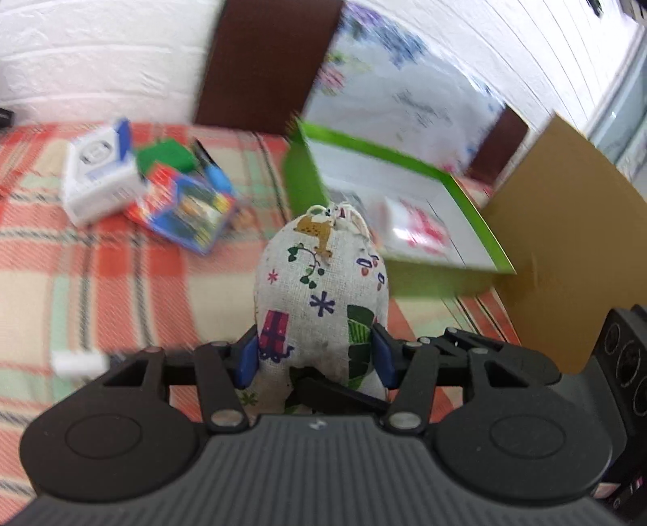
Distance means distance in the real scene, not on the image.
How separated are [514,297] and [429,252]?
6.60 inches

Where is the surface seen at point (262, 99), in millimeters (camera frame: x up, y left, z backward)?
(242, 80, -402)

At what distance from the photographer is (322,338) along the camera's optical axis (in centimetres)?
12.9

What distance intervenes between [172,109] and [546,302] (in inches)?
23.85

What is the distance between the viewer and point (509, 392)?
0.06 metres

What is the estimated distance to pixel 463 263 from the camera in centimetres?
42.0

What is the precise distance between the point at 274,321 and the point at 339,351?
32mm

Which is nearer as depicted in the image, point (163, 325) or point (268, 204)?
point (163, 325)

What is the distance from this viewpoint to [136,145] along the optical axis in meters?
0.31

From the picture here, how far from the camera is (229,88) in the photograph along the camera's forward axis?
372 millimetres

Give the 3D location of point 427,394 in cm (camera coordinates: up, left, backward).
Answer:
(-3.4, -2.9, -6.9)

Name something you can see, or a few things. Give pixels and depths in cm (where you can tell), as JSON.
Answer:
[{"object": "green block", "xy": [166, 158]}, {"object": "orange-and-green plaid cloth", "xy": [101, 275], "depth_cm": 19.5}, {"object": "blue-and-red packet", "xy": [186, 211], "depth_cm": 24.1}, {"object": "little printed drawstring pouch", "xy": [322, 291], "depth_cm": 13.4}, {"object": "gold board", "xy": [566, 243], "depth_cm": 30.2}, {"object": "green box", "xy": [409, 279], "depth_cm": 27.8}]

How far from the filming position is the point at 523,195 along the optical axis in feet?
1.23

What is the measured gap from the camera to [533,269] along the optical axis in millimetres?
352

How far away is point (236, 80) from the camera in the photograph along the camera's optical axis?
36.6cm

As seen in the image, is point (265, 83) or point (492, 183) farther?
point (492, 183)

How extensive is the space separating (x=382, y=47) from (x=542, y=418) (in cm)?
50.4

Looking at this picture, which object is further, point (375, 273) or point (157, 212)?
point (157, 212)
